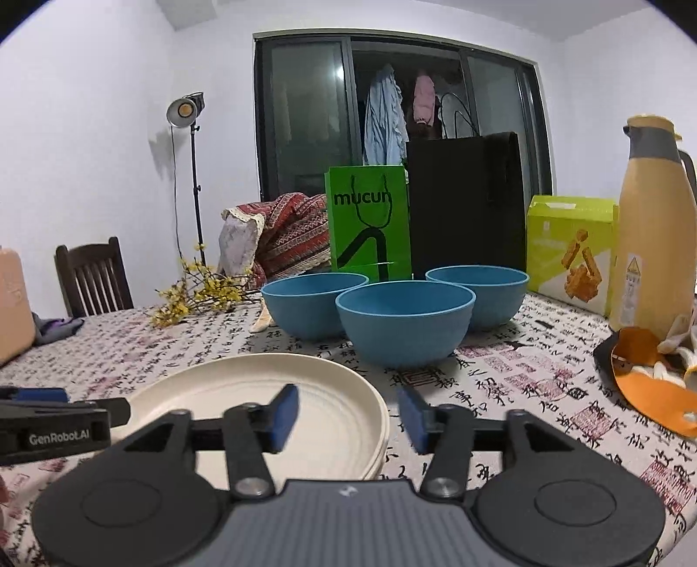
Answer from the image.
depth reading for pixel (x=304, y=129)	2.0 m
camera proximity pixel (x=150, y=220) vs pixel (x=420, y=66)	pixel (x=150, y=220)
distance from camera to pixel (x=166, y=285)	1.8 m
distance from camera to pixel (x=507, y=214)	0.6 m
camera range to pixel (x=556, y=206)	0.5 m
